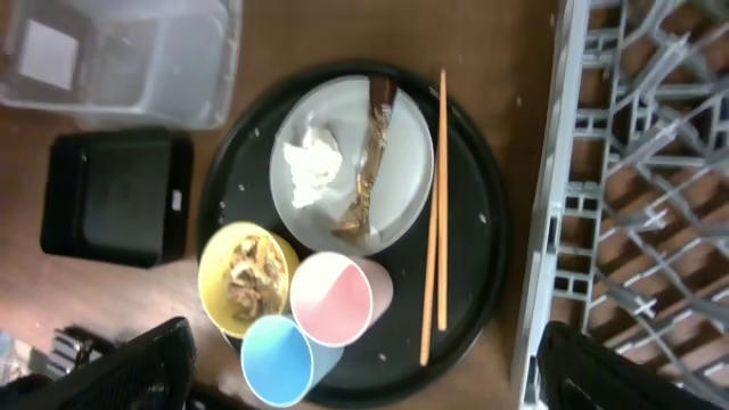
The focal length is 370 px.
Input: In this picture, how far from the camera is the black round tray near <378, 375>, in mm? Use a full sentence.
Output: The picture puts the black round tray near <378, 375> at a depth of 370 millimetres.
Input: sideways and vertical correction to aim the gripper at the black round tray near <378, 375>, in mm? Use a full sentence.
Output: The planar move that aligns the end effector with the black round tray near <378, 375> is 16 millimetres to the right and 239 millimetres down.
